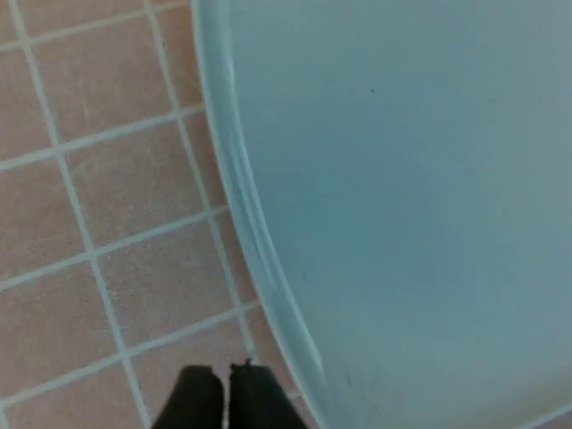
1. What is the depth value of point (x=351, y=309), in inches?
It's about 11.8 in away.
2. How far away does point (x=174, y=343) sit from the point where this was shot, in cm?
It's 28.0 cm away.
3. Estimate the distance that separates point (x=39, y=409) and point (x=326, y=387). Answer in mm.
Just about 105 mm.
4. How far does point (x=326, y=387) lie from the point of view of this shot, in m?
Approximately 0.283 m.
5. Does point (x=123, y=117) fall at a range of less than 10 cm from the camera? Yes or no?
No
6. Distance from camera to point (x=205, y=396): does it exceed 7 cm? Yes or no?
Yes
